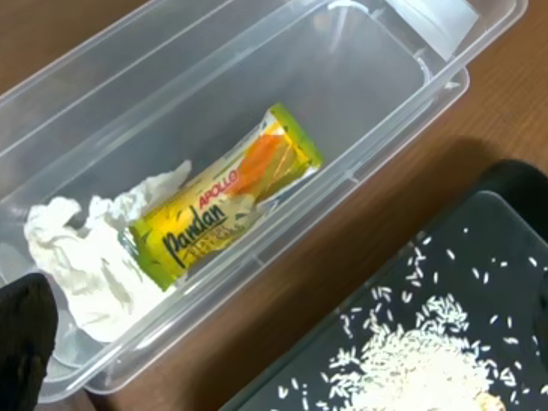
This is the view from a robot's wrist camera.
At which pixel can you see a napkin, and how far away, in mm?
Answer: <87, 252>, 275 millimeters
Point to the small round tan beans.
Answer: not in this picture
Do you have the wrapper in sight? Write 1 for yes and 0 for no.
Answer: 1
